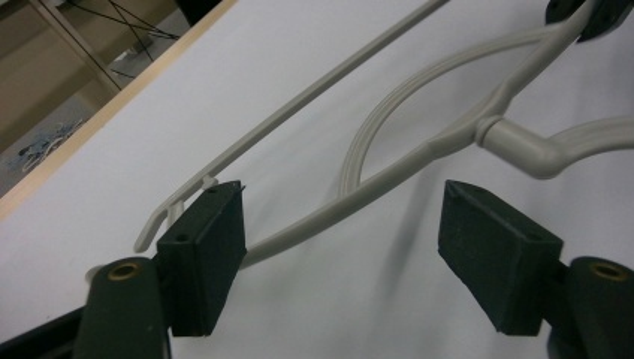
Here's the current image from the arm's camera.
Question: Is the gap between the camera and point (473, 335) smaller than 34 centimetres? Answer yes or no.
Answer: Yes

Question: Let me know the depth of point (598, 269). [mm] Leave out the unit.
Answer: 64

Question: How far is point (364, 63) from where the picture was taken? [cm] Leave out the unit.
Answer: 30.0

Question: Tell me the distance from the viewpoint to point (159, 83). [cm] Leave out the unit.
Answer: 40.5

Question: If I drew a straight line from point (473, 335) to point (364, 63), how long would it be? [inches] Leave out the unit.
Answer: 9.4

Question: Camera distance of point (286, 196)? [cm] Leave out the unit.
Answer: 23.0

